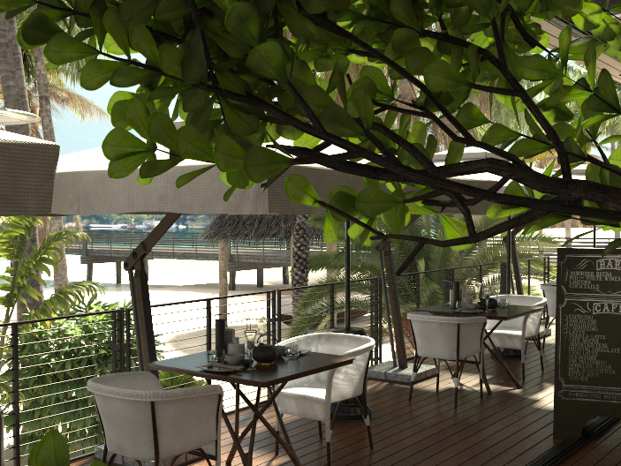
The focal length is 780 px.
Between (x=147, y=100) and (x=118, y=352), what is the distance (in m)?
5.36

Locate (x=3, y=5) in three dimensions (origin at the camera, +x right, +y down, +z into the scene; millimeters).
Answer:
(-157, -116, 397)

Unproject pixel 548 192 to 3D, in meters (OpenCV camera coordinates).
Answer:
(0.10, -0.02, 0.35)

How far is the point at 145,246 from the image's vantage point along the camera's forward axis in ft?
17.4

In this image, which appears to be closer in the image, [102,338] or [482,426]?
[482,426]

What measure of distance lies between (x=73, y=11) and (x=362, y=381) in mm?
5157

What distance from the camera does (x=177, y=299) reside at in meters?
35.2

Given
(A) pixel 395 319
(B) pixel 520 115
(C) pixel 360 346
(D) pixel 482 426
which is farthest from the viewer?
(B) pixel 520 115

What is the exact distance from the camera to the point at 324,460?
17.3 feet

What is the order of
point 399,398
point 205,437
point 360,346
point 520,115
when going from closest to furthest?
point 205,437
point 360,346
point 399,398
point 520,115

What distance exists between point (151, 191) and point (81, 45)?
10.6ft

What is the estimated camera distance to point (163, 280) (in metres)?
50.0

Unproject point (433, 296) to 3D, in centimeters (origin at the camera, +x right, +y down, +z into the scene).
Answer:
(214, 112, 1372)

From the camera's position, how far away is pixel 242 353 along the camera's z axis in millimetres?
4873

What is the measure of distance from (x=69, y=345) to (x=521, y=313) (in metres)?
6.51

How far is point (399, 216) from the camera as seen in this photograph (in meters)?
0.44

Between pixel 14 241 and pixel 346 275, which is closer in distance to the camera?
pixel 346 275

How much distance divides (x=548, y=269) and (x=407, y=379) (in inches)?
227

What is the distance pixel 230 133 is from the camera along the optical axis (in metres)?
0.42

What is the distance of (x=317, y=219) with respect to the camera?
14286 mm

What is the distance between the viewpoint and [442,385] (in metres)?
7.63

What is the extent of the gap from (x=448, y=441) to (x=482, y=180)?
6.60 ft

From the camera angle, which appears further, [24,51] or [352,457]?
[24,51]
